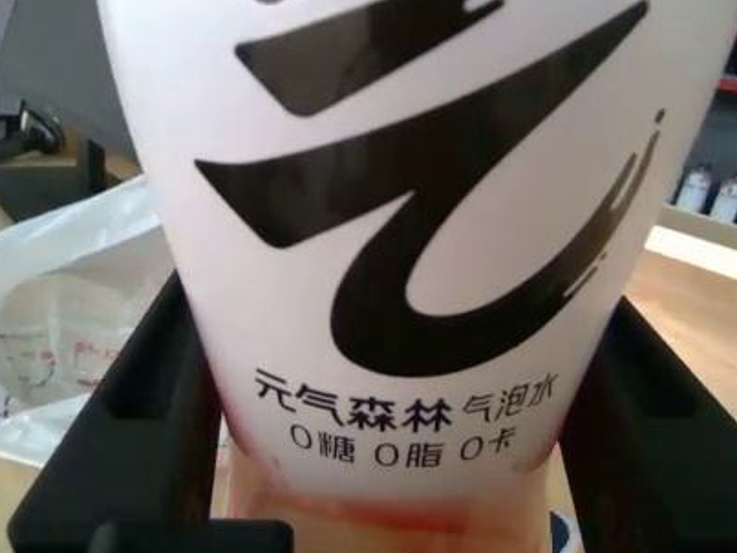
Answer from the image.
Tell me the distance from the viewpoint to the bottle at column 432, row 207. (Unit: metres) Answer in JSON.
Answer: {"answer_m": 0.057}
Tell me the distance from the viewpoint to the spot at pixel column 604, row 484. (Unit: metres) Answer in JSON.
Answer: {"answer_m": 0.085}
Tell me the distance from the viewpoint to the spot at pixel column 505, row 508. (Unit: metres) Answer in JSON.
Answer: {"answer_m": 0.093}
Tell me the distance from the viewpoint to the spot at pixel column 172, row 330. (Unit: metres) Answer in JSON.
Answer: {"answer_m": 0.092}
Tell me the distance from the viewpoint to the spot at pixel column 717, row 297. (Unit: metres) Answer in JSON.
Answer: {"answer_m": 0.488}
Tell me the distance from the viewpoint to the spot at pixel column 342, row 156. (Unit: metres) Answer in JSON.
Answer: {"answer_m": 0.054}
